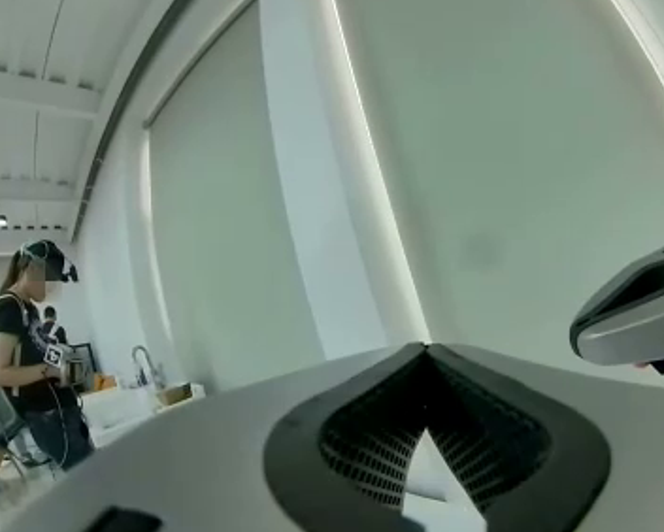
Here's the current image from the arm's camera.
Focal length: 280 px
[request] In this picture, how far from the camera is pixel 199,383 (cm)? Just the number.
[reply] 173.1
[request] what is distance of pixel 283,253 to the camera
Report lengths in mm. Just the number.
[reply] 1074
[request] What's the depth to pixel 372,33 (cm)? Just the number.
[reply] 70.7
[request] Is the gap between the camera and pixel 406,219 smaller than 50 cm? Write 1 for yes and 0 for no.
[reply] 0
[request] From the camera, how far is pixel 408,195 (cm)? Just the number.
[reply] 71.0
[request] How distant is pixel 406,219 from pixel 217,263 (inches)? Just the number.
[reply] 39.2
